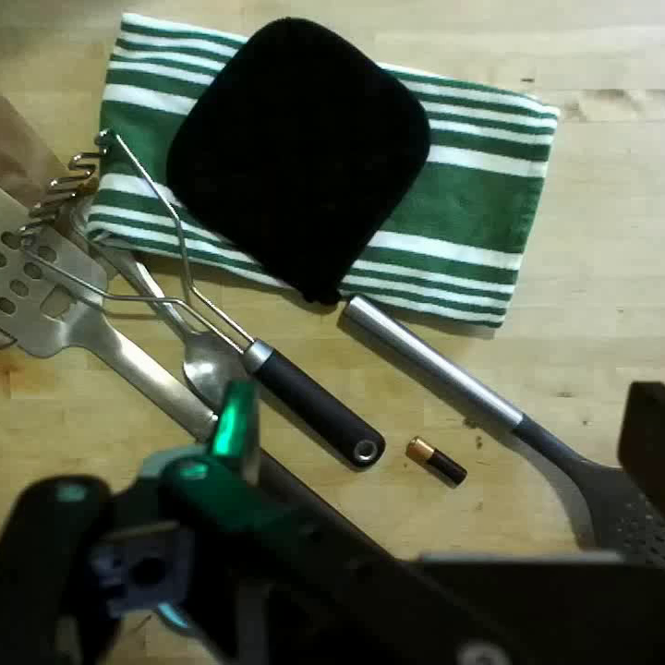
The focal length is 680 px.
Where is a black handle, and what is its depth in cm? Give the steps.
Location: (324, 412)
Edges: (246, 351), (378, 458)
Span in the image = √((378 - 246)² + (458 - 351)²) = 170 px
Physical span ≈ 13.0 cm
Distance from the camera = focal length · physical span / span in the image = 680 · 13.0 / 170 = 52.0 cm
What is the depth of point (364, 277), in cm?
50.4
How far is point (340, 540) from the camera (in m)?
0.091
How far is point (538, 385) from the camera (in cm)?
52.9
